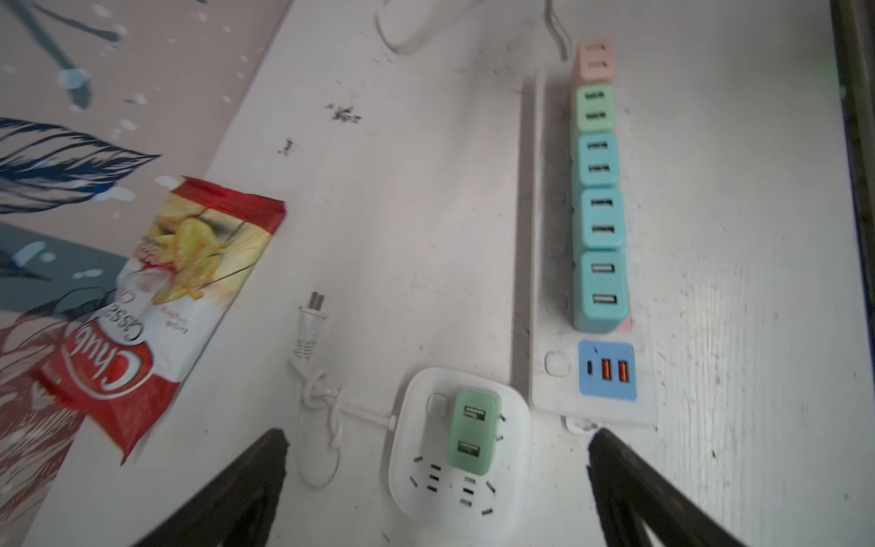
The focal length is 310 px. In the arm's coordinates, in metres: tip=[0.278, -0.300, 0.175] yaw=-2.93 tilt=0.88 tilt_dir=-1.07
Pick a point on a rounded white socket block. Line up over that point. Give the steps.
Rounded white socket block: at (514, 450)
Where the gripper would land: (484, 419)
Offset right in the image: about 0.011 m
Offset up in the image: about -0.021 m
Image right, in the arm's axes = (cos(yaw), sin(yaw)) = (cos(-2.93), sin(-2.93)) = (-0.978, -0.210)
Image up, in the arm's axes = (-sin(yaw), cos(yaw)) = (0.210, -0.978)
Move = offset right * image right + offset up * image up = 0.011 * (-0.978, -0.210) + (-0.021) * (0.210, -0.978) = (-0.015, 0.018) m
Target = tip + move = (0.278, -0.300) + (-0.015, 0.018) = (0.263, -0.282) m
Length of the move = sqrt((-0.015)^2 + 0.018^2) = 0.023 m
Lined up before moving (within 0.02 m)? 0.023 >= 0.02, so no
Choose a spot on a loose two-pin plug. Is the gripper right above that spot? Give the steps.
Loose two-pin plug: at (312, 322)
Where the gripper would land: (484, 419)
Offset right in the image: about -0.174 m
Offset up in the image: about 0.075 m
Image right, in the arm's axes = (cos(yaw), sin(yaw)) = (cos(-2.93), sin(-2.93)) = (-0.978, -0.210)
Image up, in the arm's axes = (-sin(yaw), cos(yaw)) = (0.210, -0.978)
Move = offset right * image right + offset up * image up = -0.174 * (-0.978, -0.210) + 0.075 * (0.210, -0.978) = (0.186, -0.037) m
Target = tip + move = (0.278, -0.300) + (0.186, -0.037) = (0.464, -0.337) m
Length of the move = sqrt(0.186^2 + (-0.037)^2) = 0.190 m
Lined up (within 0.02 m)? 0.190 >= 0.02, so no
